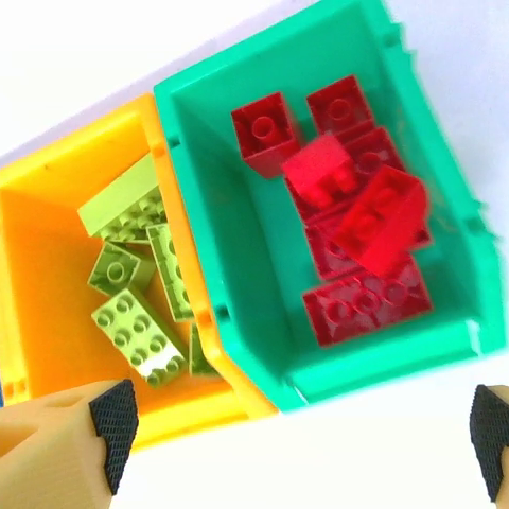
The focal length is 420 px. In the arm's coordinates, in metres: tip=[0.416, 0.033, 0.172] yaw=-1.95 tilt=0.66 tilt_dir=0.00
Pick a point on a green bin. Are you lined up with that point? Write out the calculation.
Green bin: pixel (242, 265)
Going straight down, the gripper lands at: (366, 355)
Error right in the picture: about -0.060 m
Error up in the picture: about 0.044 m
Picture right, in the arm's axes = (cos(yaw), sin(yaw)) = (cos(-1.95), sin(-1.95)) = (-0.370, -0.929)
Picture up, in the arm's axes = (-sin(yaw), cos(yaw)) = (0.929, -0.370)
Move = error right * picture right + error up * picture up = -0.060 * (-0.370, -0.929) + 0.044 * (0.929, -0.370) = (0.063, 0.039) m
Target = tip + move = (0.416, 0.033) + (0.063, 0.039) = (0.479, 0.072) m
Distance to move = sqrt(0.063^2 + 0.039^2) = 0.074 m
Lined up (within 0.02 m)? 0.074 >= 0.02, so no
